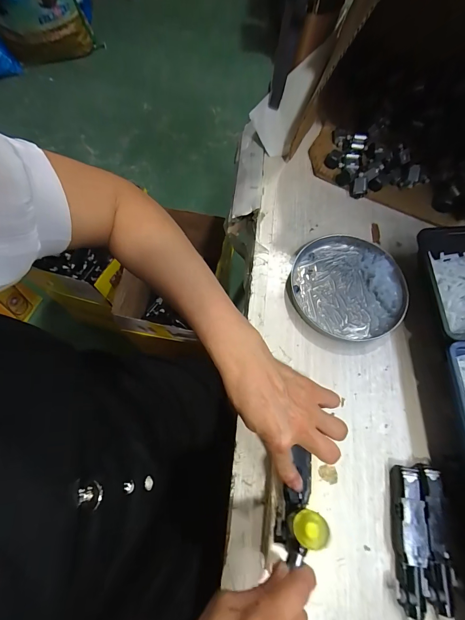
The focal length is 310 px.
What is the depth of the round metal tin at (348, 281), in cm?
39.9
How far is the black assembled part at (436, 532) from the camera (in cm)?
29.8
